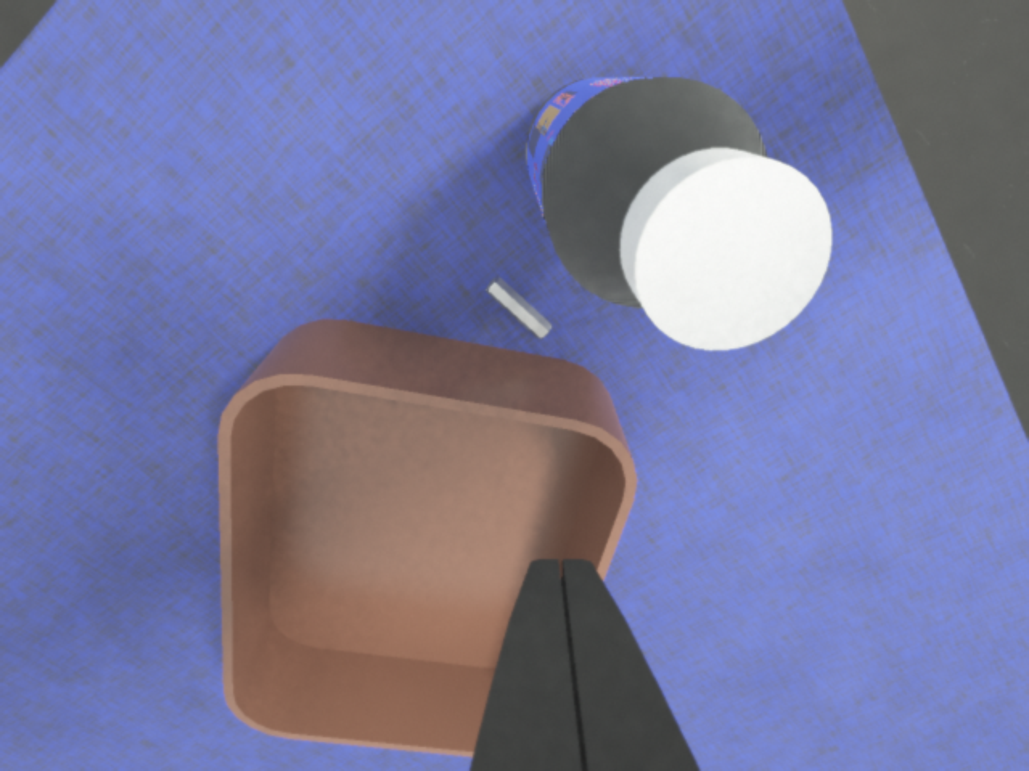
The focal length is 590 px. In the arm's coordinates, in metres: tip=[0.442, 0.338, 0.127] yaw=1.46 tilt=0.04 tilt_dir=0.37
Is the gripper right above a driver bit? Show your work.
Driver bit: at (518, 307)
Going straight down, the gripper lands at: (526, 306)
Gap right in the image ≈ -0.003 m
Gap up in the image ≈ 0.001 m
Image right, in the arm's axes = (cos(yaw), sin(yaw)) = (cos(1.46), sin(1.46)) = (0.111, 0.994)
Image up, in the arm's axes = (-sin(yaw), cos(yaw)) = (-0.994, 0.111)
Move = gap right × image right + gap up × image up = -0.003 × (0.111, 0.994) + 0.001 × (-0.994, 0.111) = (-0.001, -0.003) m
New position = tip + move = (0.442, 0.338) + (-0.001, -0.003) = (0.441, 0.335) m
Distance to move = √((-0.001)² + (-0.003)²) = 0.003 m
Lined up (within 0.02 m)? 0.003 < 0.02, so yes
